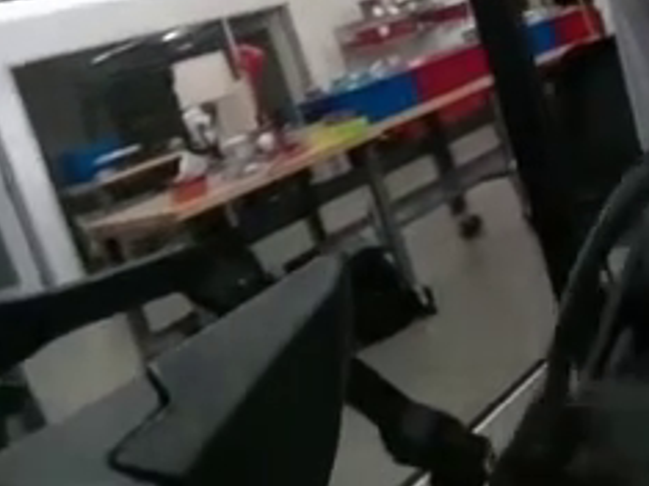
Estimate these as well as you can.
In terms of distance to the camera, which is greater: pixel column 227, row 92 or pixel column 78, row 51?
pixel column 78, row 51

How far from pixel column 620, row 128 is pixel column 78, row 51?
305 cm

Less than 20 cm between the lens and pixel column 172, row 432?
yes

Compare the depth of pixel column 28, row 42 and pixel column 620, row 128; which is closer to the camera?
pixel column 620, row 128

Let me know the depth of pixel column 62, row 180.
511 cm

